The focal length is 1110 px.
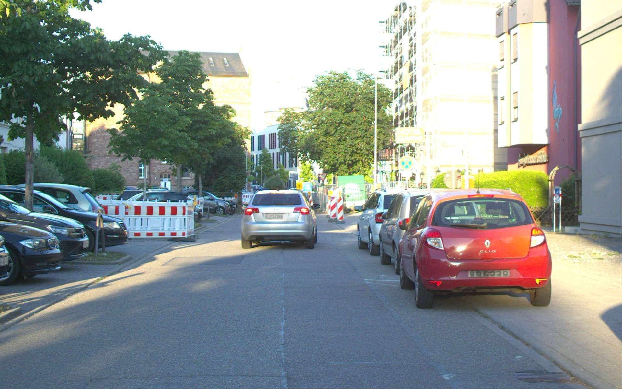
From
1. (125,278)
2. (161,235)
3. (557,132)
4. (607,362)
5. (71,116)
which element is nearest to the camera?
(607,362)

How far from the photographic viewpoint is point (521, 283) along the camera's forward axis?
44.3 feet

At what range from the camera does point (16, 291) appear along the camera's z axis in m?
16.3

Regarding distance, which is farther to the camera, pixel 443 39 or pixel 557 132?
pixel 443 39

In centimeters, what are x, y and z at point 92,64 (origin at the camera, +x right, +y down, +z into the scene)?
(-420, -243, 2153)

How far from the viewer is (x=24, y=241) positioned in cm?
1700

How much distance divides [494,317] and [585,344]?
2.33 m

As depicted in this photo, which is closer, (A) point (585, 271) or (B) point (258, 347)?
(B) point (258, 347)

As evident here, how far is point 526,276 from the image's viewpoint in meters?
13.5

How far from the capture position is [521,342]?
11420mm

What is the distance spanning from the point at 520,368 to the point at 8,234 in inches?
385

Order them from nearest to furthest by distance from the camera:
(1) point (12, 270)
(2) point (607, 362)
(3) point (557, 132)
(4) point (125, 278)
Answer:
1. (2) point (607, 362)
2. (1) point (12, 270)
3. (4) point (125, 278)
4. (3) point (557, 132)

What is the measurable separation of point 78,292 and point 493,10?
56492mm

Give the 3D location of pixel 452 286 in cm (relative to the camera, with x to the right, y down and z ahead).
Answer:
(172, 114, 1337)

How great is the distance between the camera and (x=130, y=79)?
72.1 ft

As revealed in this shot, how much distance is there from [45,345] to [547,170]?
1439 inches

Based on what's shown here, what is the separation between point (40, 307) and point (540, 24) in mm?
40554

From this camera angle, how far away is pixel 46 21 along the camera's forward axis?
21486mm

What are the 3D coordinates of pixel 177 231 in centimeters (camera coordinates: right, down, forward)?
(-375, 117, 3165)

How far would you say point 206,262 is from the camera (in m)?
22.4

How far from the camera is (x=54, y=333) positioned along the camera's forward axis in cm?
1203

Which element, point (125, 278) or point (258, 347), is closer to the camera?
point (258, 347)

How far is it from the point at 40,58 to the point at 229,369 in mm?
13007
